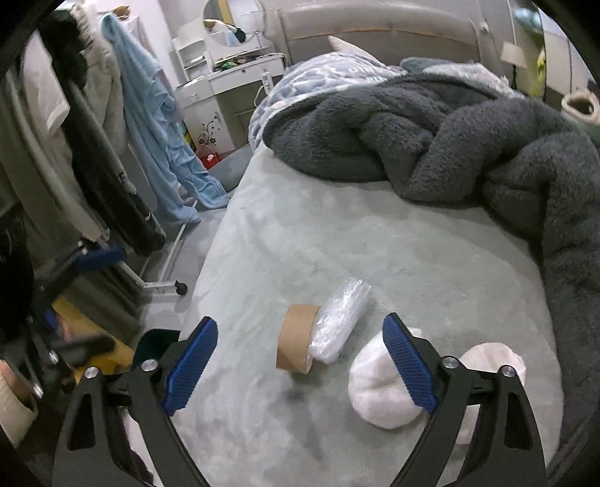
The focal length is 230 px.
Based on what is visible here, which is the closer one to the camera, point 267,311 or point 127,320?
point 267,311

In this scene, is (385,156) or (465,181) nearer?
(465,181)

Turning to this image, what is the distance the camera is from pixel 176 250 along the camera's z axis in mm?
1035

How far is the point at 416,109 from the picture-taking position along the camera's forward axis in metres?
0.237

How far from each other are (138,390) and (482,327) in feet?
0.770

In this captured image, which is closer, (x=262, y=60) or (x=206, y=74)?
(x=262, y=60)

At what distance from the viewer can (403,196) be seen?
271 millimetres

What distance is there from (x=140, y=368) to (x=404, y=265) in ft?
0.725

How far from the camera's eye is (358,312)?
0.532 ft

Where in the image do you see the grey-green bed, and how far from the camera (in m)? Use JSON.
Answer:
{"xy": [394, 244], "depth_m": 0.230}

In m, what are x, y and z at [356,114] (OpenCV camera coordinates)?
(0.069, -0.166, 0.235)

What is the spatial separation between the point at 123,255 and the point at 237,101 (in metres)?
1.671

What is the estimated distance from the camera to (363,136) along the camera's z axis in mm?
256

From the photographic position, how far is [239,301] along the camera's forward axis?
0.227 m

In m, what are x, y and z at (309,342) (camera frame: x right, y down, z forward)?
(0.007, 0.059, 0.144)

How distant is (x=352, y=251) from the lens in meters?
0.235

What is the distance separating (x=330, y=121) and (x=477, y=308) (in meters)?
0.266

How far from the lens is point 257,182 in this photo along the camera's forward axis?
38.8 cm
